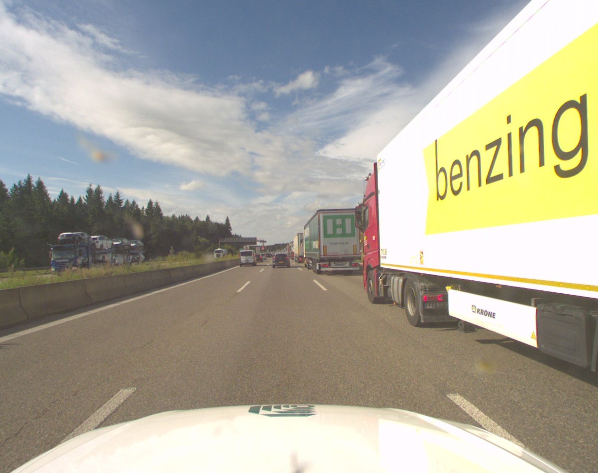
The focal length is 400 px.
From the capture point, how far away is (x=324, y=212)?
80.9 ft

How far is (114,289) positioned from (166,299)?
335cm

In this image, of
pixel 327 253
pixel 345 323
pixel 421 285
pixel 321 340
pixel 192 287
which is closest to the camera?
pixel 321 340

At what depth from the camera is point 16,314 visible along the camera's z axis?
9.62 m

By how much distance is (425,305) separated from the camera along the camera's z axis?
304 inches

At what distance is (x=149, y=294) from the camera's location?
15854 mm

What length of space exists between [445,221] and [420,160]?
60.1 inches

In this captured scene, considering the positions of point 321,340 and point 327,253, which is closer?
point 321,340

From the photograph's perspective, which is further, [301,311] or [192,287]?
[192,287]

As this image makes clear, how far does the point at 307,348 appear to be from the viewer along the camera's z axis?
634 centimetres

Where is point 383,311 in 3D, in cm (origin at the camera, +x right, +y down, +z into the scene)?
(211, 187, 1024)

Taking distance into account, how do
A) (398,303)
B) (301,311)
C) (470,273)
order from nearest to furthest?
(470,273) < (398,303) < (301,311)

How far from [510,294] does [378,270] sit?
17.1ft

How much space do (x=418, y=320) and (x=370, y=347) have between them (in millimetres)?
1849

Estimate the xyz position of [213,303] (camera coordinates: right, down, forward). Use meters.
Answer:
(-2.71, 2.08, 12.59)

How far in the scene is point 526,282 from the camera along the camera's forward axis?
14.5 feet

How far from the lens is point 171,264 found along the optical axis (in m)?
26.1

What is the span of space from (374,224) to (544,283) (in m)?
7.23

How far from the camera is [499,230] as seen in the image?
4.85m

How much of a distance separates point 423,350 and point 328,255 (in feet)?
60.2

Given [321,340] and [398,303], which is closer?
[321,340]

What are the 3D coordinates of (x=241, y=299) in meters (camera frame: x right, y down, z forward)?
(-1.95, 2.10, 13.52)

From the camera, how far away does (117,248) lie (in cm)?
4378
